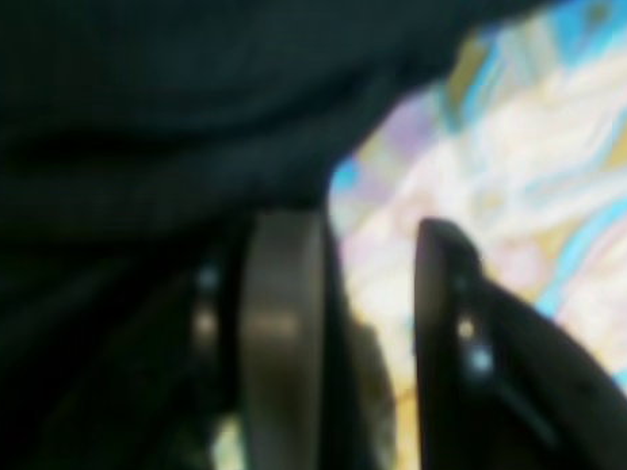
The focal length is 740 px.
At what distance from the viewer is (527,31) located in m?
0.179

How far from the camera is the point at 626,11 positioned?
6.96 inches

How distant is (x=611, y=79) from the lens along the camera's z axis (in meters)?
0.173

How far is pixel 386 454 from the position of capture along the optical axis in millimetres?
157

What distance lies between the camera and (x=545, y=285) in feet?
0.531

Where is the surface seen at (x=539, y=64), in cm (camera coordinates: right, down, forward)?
(5.3, -4.0, 17.7)

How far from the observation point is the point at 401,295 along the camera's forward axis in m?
0.165

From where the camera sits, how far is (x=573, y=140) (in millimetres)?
170

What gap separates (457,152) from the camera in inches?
6.83

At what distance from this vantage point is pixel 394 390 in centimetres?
16.0
